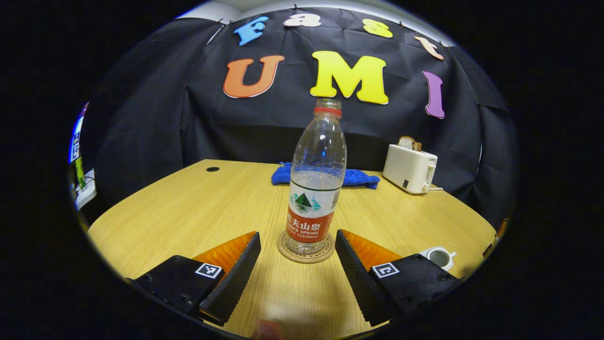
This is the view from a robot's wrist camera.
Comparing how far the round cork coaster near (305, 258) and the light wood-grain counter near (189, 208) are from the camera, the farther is the light wood-grain counter.
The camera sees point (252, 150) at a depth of 0.604 metres.
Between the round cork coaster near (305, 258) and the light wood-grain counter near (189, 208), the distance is 0.259 metres.
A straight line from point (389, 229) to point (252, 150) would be 0.573 metres long.
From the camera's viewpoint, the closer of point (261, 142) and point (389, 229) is point (389, 229).
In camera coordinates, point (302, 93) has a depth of 0.519 metres.
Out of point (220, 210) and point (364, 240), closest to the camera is point (364, 240).
